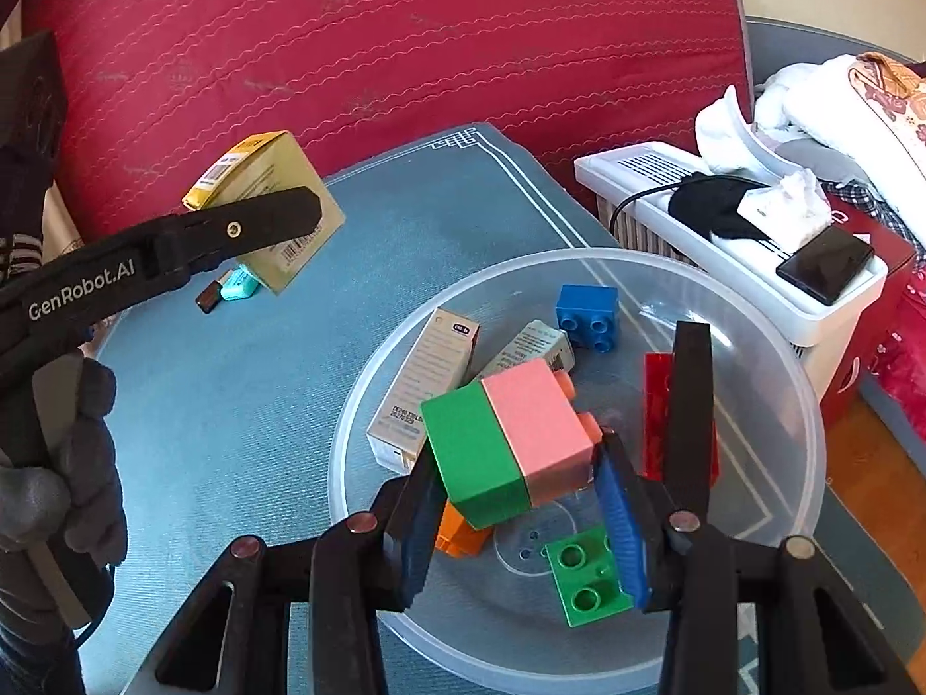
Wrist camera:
Suppose a depth-based mist overlay is applied to the picture. Which of the orange brick located at (x=460, y=534) or the black phone would be hidden less by the mist? the orange brick
In a horizontally flipped copy of this photo, which side would the green brick located at (x=585, y=580) be on compared with the black phone, left or right? right
Using screen coordinates where y increases downward, is the dy needed to move a cursor from the black phone to the green brick located at (x=585, y=580) negative or positive? positive
Pulling the white heater to centre it in the picture: is the trailing edge its right or left side? right
In the camera image, the orange brick located at (x=460, y=534) is present on which side of the black phone: left or right? left
If this image were projected onto a thin screen and watched from in front of the screen, would the green-and-pink brick block located at (x=515, y=443) appear to the right or left of the white heater? left
